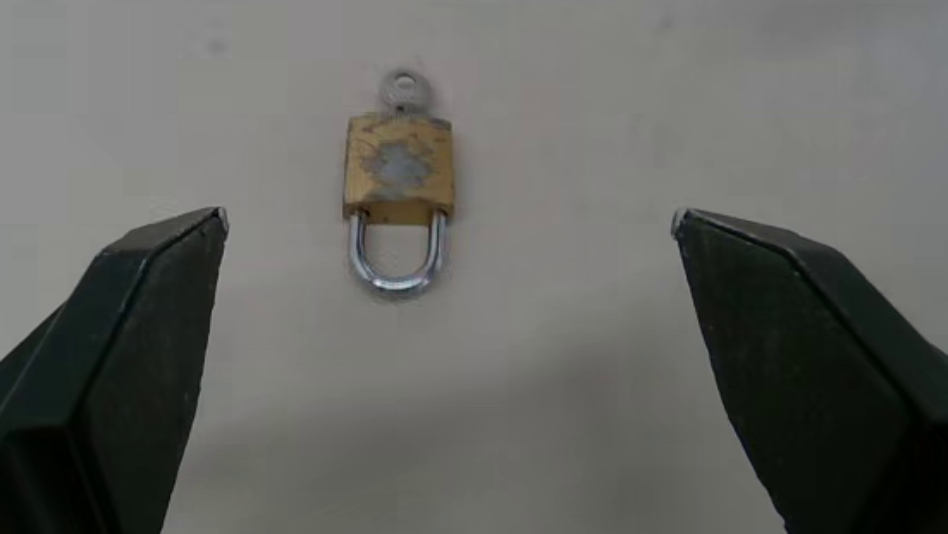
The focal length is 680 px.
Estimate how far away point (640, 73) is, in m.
0.167
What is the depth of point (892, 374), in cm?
6.2
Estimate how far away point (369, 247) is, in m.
0.142
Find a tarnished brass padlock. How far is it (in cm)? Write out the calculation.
Location: (400, 162)
Edges: (344, 183), (453, 183)
Apparent span = 453 - 344 = 109 px
Real span ~ 2.3 cm
Depth = focal length * real span / apparent span = 680 * 2.3 / 109 = 14.3 cm
